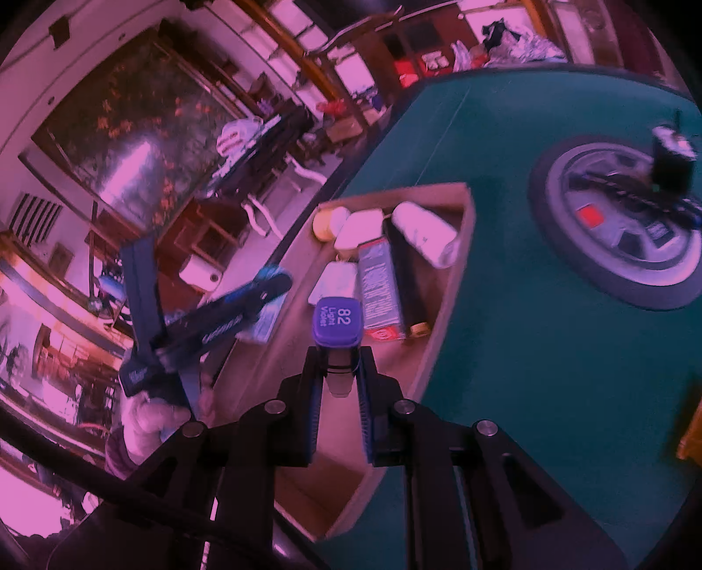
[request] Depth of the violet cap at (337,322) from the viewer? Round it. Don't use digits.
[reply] Eleven centimetres
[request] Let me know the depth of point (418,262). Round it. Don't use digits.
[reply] Twenty-two centimetres
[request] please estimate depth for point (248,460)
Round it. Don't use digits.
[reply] Five centimetres
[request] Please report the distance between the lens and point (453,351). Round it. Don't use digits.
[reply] Seventeen centimetres
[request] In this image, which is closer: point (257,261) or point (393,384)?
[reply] Point (393,384)
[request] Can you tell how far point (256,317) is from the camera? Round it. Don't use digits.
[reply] Nineteen centimetres
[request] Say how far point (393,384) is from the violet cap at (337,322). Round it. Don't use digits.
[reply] Three centimetres
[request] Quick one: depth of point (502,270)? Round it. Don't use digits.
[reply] Eighteen centimetres
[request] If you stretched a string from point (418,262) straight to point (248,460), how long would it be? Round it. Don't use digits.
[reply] Twenty centimetres
